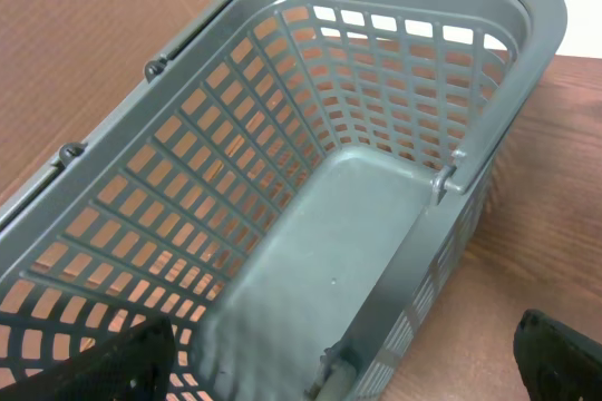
the grey basket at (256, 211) along-axis offset from the fingertips: 34 cm
lateral gap from the jaws to the grey basket: Left 11 cm
